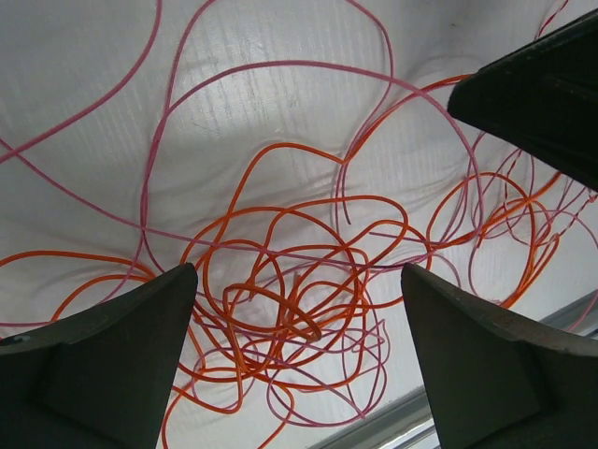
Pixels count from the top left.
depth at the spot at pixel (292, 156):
16.1 cm
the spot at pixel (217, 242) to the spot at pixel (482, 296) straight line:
18.6 cm
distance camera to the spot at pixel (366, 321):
21.4 cm
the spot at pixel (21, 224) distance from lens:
13.1 cm
